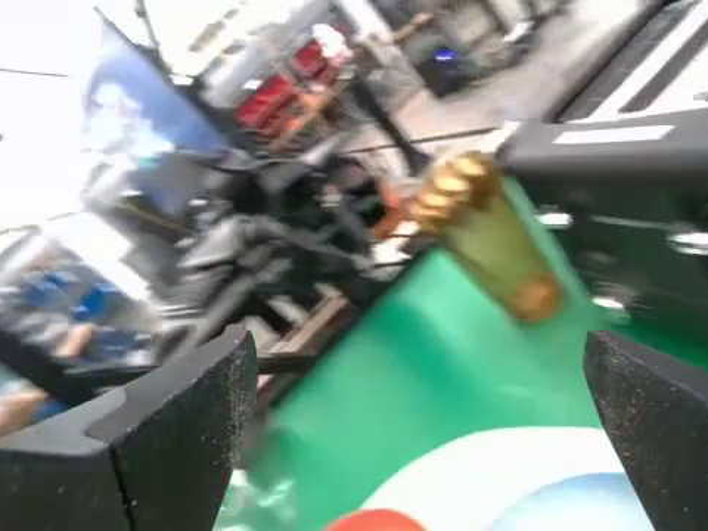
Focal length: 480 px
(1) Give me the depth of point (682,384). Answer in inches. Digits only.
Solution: 3.0
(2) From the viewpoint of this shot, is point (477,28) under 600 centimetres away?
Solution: yep
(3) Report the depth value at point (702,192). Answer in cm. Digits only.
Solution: 22.1
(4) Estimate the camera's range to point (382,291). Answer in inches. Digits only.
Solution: 31.0
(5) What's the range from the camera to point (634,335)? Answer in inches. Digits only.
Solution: 14.9
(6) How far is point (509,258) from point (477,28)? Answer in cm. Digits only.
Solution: 481.5
